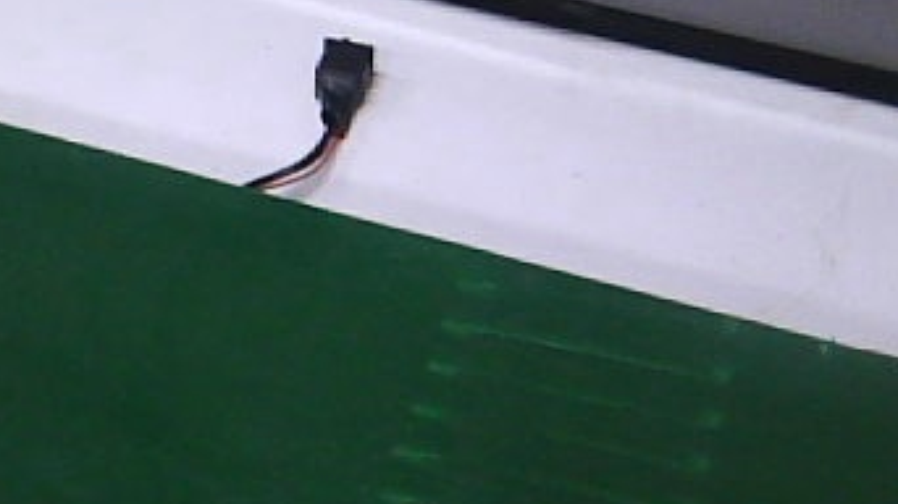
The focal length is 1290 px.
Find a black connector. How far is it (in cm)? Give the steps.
Position in the image: (345, 64)
Opposite edges: (329, 132), (351, 43)
Apparent size = √((351 - 329)² + (132 - 43)²) = 92 px
Physical size ≈ 3.7 cm
Distance = focal length · physical size / apparent size = 1290 · 3.7 / 92 = 51.9 cm
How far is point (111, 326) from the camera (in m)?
0.374
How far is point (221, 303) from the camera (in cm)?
37.6
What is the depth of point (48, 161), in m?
0.408
